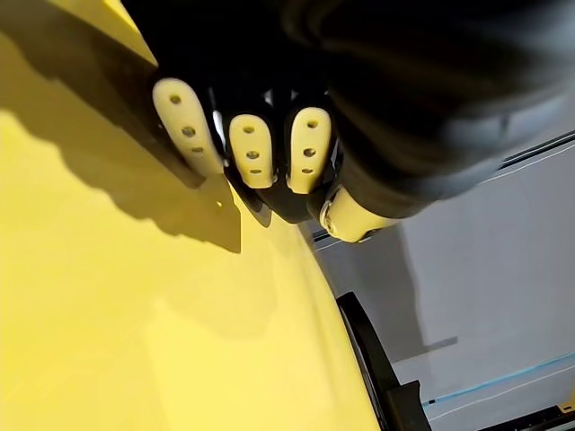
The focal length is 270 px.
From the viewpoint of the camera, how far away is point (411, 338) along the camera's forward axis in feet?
3.705

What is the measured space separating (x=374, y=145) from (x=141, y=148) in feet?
0.219

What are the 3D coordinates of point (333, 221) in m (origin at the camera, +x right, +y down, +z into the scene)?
(0.015, 0.000, 0.107)

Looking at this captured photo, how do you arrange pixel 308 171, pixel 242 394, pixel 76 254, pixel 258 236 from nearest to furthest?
pixel 76 254 → pixel 242 394 → pixel 308 171 → pixel 258 236

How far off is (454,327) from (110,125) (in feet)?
4.499

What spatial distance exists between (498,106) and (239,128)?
0.070 m

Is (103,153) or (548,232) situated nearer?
(103,153)

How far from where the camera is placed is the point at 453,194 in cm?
7.3

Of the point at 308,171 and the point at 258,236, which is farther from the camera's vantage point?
the point at 258,236

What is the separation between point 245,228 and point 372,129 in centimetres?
8.2

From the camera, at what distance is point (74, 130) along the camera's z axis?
69 mm

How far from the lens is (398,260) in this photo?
3.079 ft

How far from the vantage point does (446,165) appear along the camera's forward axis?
0.202 feet

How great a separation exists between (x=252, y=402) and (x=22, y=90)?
3.87 inches

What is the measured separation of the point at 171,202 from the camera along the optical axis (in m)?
0.084

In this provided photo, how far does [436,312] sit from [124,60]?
4.084ft

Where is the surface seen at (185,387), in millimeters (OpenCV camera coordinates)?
(-22, 34, 55)

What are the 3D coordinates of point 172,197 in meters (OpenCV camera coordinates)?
(-0.039, -0.008, 0.086)

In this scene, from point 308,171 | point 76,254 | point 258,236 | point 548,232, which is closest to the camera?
point 76,254

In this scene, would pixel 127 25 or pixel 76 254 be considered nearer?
pixel 76 254

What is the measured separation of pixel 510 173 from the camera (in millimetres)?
848

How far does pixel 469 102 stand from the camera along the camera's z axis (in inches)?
1.97

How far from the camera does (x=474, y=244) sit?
3.141ft
